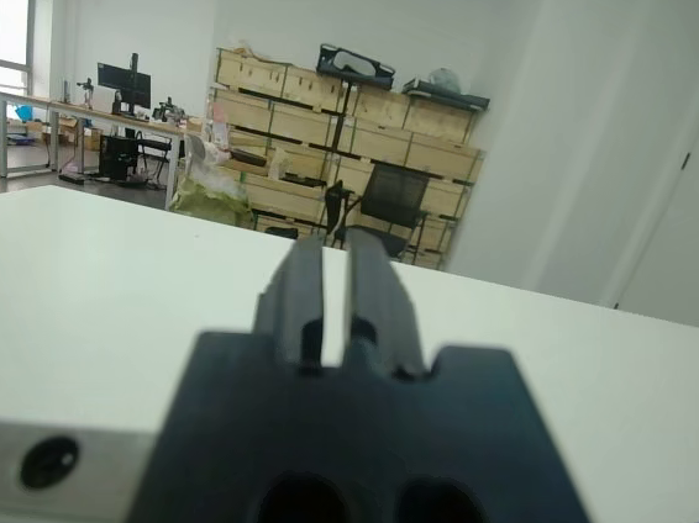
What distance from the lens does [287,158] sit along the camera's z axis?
2803 millimetres

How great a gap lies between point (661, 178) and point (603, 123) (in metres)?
0.51

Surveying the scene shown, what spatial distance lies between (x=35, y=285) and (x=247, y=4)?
3224mm

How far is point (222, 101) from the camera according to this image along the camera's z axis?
8.897 ft

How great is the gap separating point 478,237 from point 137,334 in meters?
2.66

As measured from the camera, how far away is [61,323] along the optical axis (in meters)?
0.27

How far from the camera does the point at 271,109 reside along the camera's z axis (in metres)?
2.73

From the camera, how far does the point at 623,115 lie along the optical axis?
2377 millimetres

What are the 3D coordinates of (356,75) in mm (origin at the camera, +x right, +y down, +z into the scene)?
(45, -1299, 2591)

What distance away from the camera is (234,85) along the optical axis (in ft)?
8.82

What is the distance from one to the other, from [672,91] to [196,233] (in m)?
3.00

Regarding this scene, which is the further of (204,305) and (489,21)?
(489,21)

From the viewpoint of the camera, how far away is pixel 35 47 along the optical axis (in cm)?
343.1

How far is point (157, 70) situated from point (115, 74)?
370 millimetres

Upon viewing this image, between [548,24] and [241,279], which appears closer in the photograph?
[241,279]

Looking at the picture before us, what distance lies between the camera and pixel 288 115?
2.73 m

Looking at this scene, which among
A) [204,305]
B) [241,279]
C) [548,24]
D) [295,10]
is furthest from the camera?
[295,10]

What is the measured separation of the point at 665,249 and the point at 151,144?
3954 millimetres

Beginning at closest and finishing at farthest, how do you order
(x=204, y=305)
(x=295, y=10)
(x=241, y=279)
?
(x=204, y=305), (x=241, y=279), (x=295, y=10)

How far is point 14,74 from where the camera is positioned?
11.681 ft

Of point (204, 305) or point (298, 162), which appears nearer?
point (204, 305)

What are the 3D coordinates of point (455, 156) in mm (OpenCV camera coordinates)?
(775, -778, 2755)

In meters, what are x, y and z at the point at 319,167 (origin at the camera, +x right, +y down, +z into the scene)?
(-0.234, -0.726, 2.812)
